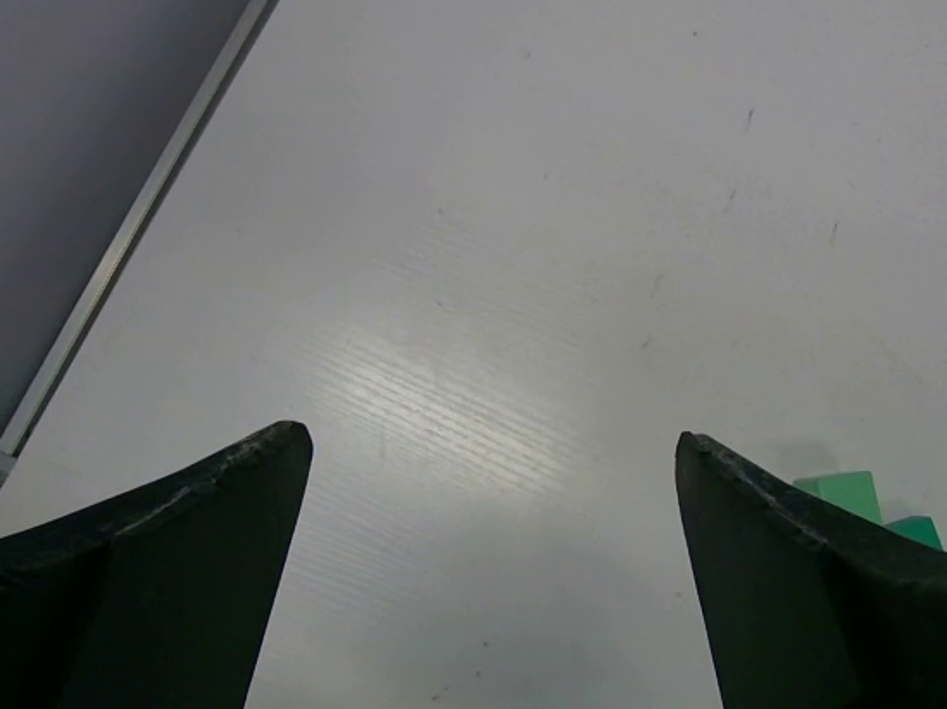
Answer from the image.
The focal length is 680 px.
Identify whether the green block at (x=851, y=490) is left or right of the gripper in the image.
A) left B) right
B)
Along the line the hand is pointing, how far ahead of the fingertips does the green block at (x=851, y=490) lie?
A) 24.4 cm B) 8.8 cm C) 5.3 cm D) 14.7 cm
B)
